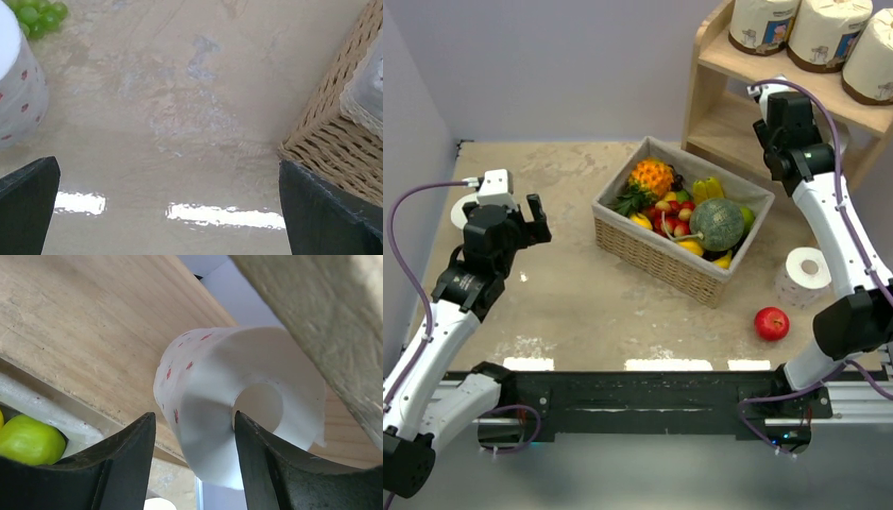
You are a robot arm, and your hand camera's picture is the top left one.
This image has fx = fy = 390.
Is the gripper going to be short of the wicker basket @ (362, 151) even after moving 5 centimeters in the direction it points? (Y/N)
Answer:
Y
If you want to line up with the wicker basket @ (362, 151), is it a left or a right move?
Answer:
right
